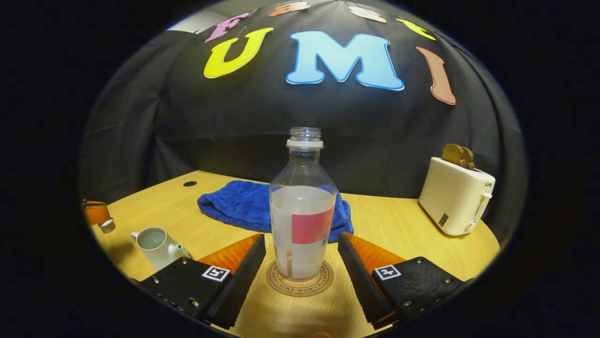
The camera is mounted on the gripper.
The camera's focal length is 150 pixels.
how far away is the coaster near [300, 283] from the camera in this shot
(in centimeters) 13.0 cm
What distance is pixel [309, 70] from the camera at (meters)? 0.348 m
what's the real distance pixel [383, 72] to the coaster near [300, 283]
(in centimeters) 55.6 cm
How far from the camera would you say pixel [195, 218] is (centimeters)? 25.7 cm
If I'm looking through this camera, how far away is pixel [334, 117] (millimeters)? 378 mm
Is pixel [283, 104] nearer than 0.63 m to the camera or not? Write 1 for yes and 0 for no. 1
